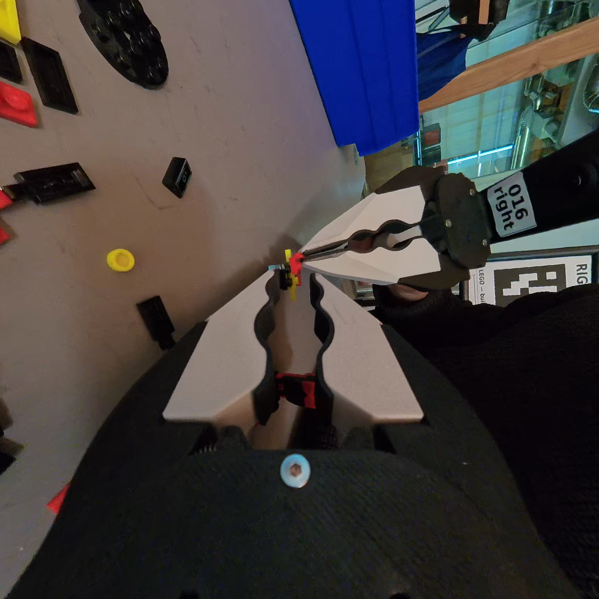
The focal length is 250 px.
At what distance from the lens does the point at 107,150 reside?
8.9cm

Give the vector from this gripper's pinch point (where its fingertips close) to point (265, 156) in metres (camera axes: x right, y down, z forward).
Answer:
(-0.025, -0.089, 0.029)

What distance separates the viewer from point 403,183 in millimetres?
171

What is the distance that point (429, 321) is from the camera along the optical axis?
324 millimetres

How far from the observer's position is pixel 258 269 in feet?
0.545

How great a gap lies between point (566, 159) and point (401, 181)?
0.086 meters

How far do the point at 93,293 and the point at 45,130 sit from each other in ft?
0.162

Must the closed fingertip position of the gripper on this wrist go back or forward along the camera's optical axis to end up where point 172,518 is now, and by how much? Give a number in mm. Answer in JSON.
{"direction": "back", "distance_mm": 109}

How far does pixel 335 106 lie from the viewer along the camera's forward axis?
0.299m

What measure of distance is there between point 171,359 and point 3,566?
2.36 inches

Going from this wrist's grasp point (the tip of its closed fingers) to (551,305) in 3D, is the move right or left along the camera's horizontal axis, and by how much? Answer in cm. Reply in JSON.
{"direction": "right", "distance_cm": 26.9}

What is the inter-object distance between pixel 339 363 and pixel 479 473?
0.131 feet

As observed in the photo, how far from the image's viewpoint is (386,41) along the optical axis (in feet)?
0.776

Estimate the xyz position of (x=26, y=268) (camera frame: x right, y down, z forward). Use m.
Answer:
(-0.075, -0.009, 0.069)

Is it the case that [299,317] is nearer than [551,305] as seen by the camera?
Yes

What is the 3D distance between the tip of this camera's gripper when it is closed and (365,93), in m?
0.260

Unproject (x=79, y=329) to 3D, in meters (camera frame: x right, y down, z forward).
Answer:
(-0.069, 0.009, 0.079)

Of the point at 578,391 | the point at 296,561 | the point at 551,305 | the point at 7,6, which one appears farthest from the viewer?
the point at 551,305

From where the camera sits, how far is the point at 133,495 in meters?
0.047

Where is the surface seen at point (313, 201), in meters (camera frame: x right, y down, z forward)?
(0.015, -0.102, 0.260)

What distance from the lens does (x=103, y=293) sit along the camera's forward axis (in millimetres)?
85

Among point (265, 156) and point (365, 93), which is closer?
point (265, 156)

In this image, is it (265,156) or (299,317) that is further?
(299,317)

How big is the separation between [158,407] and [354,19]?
1.110ft

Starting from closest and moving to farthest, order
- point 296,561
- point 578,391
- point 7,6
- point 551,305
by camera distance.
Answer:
point 296,561 → point 7,6 → point 578,391 → point 551,305

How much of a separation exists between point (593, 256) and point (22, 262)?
0.994m

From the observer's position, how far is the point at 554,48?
5.730 feet
